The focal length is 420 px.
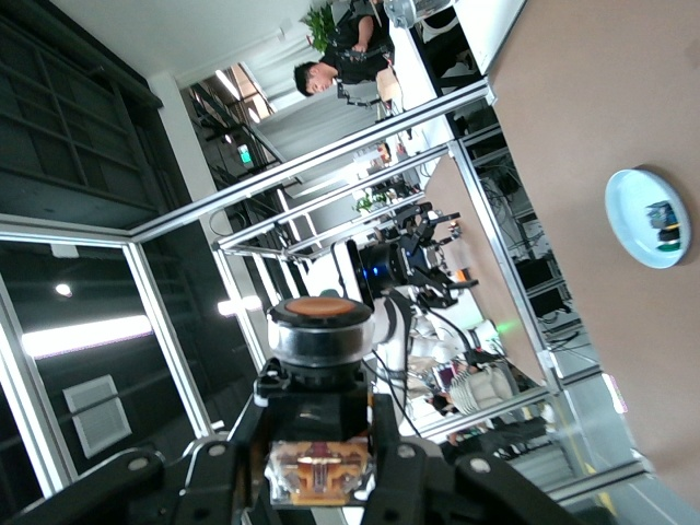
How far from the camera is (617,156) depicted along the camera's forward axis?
755mm

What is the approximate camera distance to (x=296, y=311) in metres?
0.142

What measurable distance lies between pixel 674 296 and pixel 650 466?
63.6 cm

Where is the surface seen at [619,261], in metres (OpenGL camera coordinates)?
(0.561, 0.005, -0.884)

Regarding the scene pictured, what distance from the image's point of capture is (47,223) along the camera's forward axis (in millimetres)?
982

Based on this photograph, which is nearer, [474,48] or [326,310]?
[326,310]

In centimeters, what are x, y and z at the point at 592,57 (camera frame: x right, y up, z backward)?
(41.0, 35.5, -71.8)

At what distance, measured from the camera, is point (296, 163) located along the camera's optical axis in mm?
1226

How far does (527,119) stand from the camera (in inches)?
41.00

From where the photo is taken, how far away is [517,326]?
1918 millimetres

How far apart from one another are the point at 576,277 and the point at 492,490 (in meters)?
1.159

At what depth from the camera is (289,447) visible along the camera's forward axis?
0.136m

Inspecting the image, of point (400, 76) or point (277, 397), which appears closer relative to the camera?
point (277, 397)

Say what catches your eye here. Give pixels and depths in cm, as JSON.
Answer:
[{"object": "orange switch", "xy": [319, 350], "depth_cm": 13.2}]

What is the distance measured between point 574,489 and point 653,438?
0.893 ft

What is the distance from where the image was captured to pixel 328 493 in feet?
0.451

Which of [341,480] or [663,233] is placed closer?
[341,480]

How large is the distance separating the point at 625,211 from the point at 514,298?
1.082m
